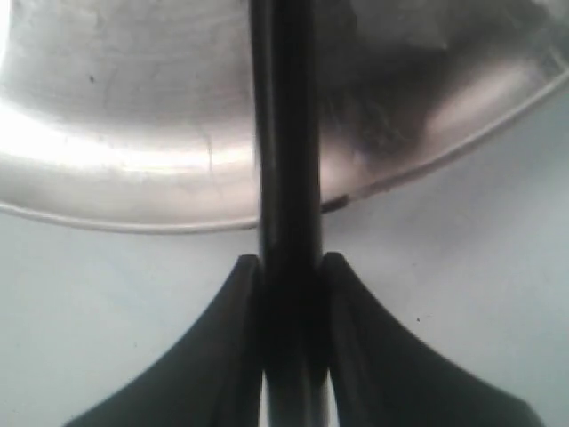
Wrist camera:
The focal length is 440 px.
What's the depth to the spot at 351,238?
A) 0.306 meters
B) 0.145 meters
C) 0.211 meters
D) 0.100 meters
B
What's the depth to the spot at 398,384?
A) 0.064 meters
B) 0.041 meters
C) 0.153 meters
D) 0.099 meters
A
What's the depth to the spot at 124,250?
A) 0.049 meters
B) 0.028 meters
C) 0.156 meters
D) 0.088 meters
C
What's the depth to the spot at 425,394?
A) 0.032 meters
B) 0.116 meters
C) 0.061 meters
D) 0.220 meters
C
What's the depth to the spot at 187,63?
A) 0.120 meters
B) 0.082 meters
A
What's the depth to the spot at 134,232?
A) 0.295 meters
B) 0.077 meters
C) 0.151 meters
C
